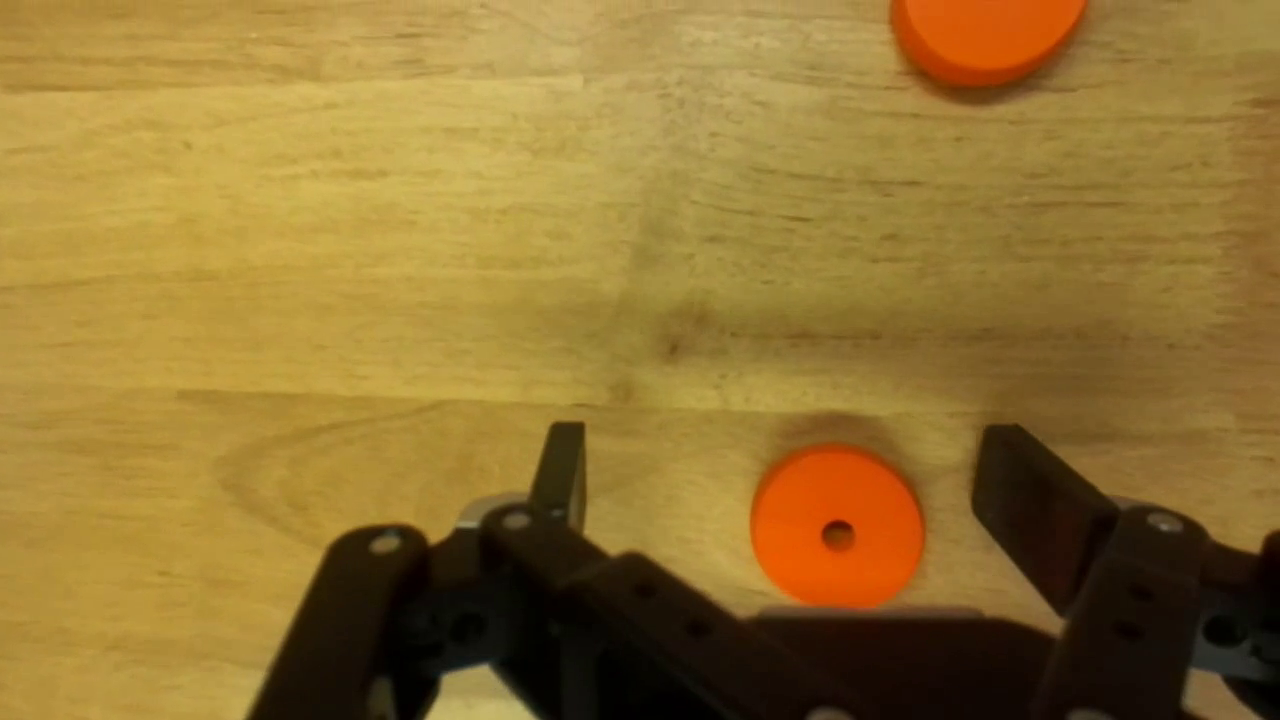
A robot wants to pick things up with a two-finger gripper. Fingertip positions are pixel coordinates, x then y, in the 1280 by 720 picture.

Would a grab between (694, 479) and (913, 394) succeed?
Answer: No

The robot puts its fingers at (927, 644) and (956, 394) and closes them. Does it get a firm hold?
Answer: No

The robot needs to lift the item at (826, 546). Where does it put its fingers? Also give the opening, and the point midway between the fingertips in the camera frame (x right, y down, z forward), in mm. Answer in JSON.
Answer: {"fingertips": [[705, 547], [963, 480]], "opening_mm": 59, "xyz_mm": [42, 34, 165]}

